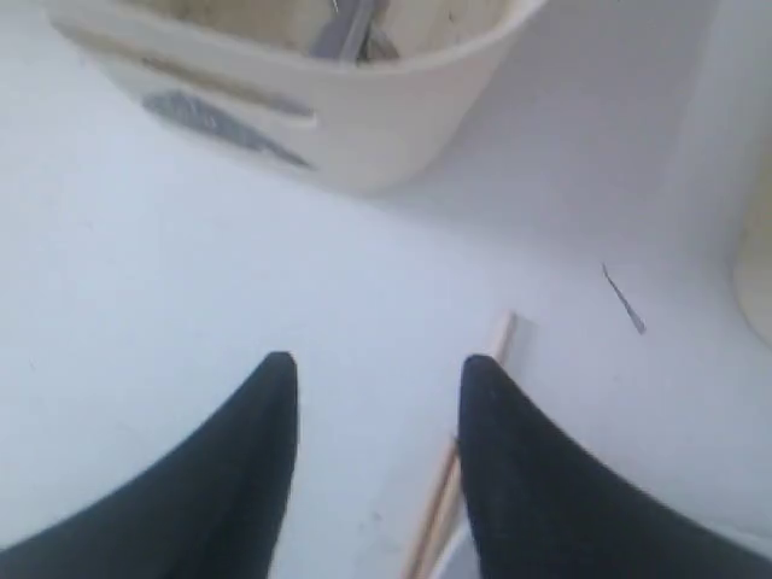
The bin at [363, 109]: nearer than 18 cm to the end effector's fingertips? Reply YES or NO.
YES
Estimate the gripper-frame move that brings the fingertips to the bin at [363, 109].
left by 0.4 cm / up by 5.6 cm / forward by 5.8 cm
